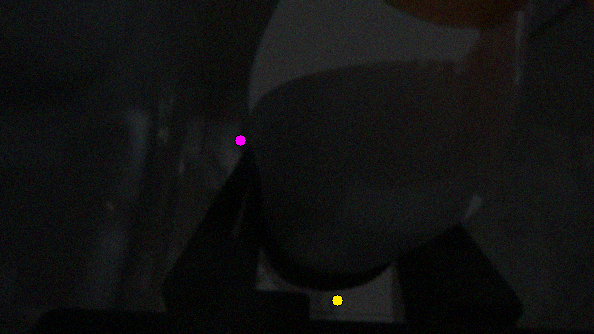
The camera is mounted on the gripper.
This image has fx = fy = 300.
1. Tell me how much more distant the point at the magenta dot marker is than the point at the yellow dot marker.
Depth difference is 13.3 cm.
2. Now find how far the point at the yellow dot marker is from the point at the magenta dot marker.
35.6 cm or so.
